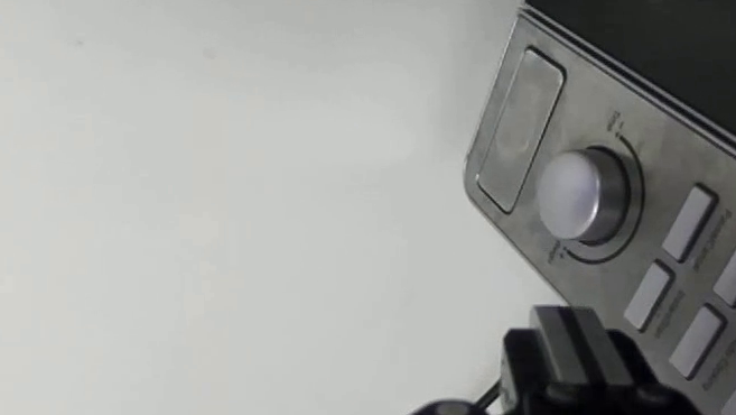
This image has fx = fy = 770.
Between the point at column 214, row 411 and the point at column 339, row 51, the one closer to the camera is the point at column 339, row 51.
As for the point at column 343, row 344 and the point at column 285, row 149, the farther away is the point at column 343, row 344.
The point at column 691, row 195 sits 22.1 centimeters from the camera.
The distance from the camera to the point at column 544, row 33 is 28.0 centimeters.
